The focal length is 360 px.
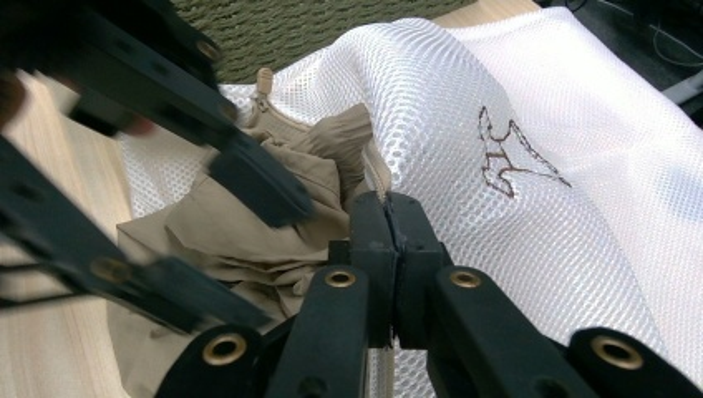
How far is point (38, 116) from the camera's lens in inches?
11.36

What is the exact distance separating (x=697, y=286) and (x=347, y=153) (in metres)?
0.27

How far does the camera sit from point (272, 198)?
0.439ft

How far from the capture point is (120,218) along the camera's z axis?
24.7cm

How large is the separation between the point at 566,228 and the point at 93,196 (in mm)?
308

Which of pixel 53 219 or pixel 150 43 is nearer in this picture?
pixel 53 219

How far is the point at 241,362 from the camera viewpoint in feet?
0.18

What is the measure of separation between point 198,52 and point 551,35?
0.38m

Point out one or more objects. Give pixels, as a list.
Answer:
- mesh bag (513, 100)
- garment (249, 224)

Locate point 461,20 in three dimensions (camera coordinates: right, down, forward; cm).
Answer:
(11.7, -18.8, 37.8)

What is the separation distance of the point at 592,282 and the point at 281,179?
169mm

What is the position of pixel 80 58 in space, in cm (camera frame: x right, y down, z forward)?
(-7.1, -3.7, 9.4)

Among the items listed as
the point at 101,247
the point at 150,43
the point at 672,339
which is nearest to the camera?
the point at 101,247

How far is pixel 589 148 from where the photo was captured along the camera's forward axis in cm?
30.6

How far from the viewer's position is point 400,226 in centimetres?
8.9

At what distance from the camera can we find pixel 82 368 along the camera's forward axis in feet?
0.68

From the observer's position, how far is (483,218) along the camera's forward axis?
177 millimetres

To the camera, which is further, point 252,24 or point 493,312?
point 252,24
